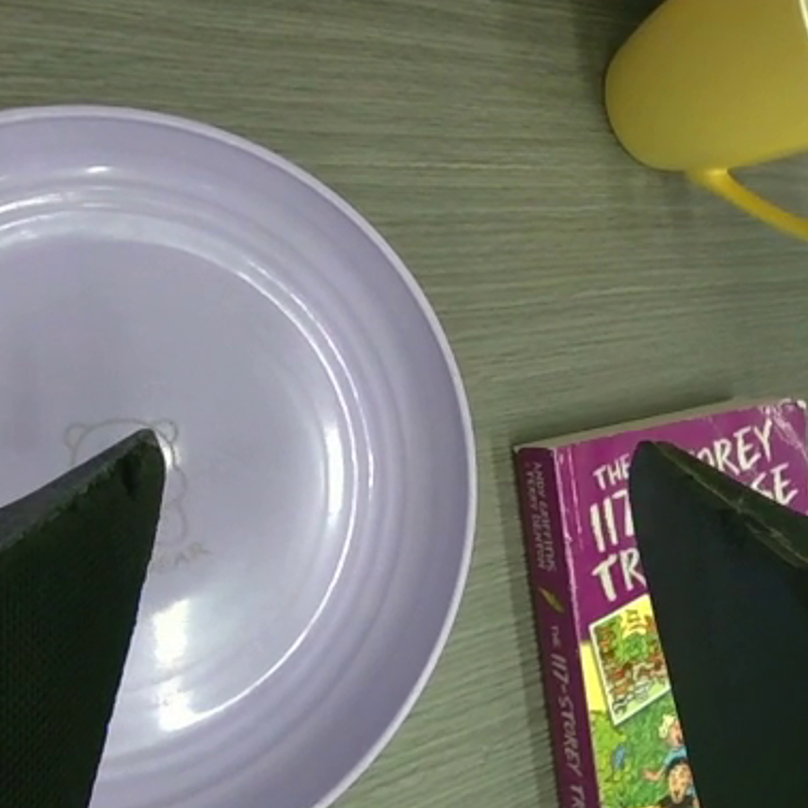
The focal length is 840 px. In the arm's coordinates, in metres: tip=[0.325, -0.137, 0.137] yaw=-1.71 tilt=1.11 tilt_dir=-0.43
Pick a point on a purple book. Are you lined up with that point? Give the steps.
Purple book: pixel (625, 783)
Going straight down, the gripper lands at: (208, 463)
Error right in the image ≈ 0.151 m
Error up in the image ≈ -0.114 m
Image right, in the arm's axes = (cos(yaw), sin(yaw)) = (cos(-1.71), sin(-1.71)) = (-0.139, -0.990)
Image up, in the arm's axes = (-sin(yaw), cos(yaw)) = (0.990, -0.139)
Move = error right · image right + error up · image up = 0.151 · (-0.139, -0.990) + (-0.114) · (0.990, -0.139) = (-0.134, -0.134) m
Goal = tip + move = (0.325, -0.137) + (-0.134, -0.134) = (0.191, -0.271) m
Distance to move = √((-0.134)² + (-0.134)²) = 0.190 m
Lined up (within 0.02 m)? 0.190 ≥ 0.02, so no
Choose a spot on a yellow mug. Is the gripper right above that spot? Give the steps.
Yellow mug: pixel (792, 47)
Going straight down, the gripper lands at: (208, 463)
Error right in the image ≈ 0.159 m
Error up in the image ≈ 0.133 m
Image right, in the arm's axes = (cos(yaw), sin(yaw)) = (cos(-1.71), sin(-1.71)) = (-0.139, -0.990)
Image up, in the arm's axes = (-sin(yaw), cos(yaw)) = (0.990, -0.139)
Move = error right · image right + error up · image up = 0.159 · (-0.139, -0.990) + 0.133 · (0.990, -0.139) = (0.110, -0.176) m
Goal = tip + move = (0.325, -0.137) + (0.110, -0.176) = (0.435, -0.313) m
Distance to move = √(0.110² + (-0.176)²) = 0.208 m
Lined up (within 0.02 m)? 0.208 ≥ 0.02, so no
